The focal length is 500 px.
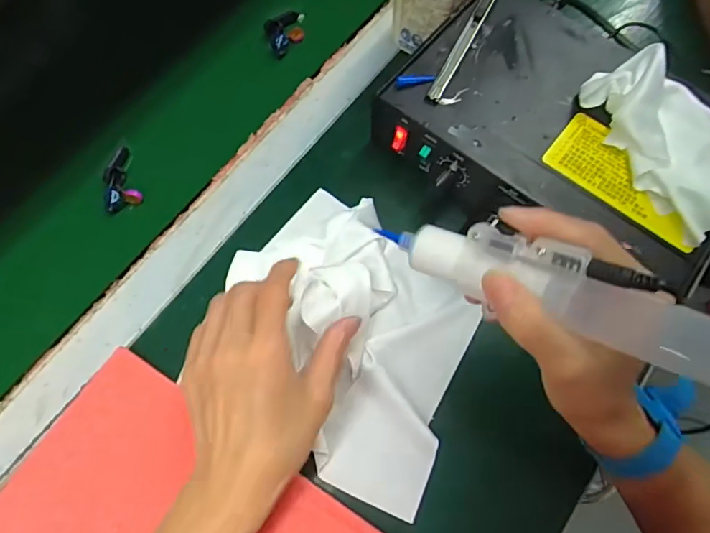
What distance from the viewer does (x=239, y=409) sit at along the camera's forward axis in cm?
25.0

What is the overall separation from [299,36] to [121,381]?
0.32 meters

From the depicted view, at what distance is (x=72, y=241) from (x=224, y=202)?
13.2cm

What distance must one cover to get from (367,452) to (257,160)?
23.3 centimetres

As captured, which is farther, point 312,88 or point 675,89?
point 312,88

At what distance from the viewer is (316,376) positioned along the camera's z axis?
0.898ft

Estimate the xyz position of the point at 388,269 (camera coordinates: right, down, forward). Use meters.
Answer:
(0.023, 0.002, 0.351)

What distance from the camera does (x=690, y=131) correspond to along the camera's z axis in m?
0.33

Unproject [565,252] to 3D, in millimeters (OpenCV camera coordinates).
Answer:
(89, -6, 212)

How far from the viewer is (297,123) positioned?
412 mm

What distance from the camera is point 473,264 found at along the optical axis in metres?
0.23

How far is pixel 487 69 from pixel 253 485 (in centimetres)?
30.9

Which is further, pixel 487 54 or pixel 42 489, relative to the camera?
pixel 487 54

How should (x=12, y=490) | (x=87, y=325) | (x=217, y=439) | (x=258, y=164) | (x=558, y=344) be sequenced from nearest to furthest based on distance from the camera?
1. (x=558, y=344)
2. (x=217, y=439)
3. (x=12, y=490)
4. (x=87, y=325)
5. (x=258, y=164)

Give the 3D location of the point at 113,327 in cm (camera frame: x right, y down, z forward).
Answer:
(-16.9, 4.2, 35.1)

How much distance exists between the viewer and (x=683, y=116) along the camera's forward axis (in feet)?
1.10

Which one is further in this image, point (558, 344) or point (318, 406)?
point (318, 406)

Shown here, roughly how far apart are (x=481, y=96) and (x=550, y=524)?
28.1cm

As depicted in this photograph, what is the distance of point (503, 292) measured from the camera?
214 mm

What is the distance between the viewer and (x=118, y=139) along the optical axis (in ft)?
1.32

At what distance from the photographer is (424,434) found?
1.041 feet

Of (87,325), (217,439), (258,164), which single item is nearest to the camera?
(217,439)

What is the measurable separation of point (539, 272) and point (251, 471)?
0.542 ft
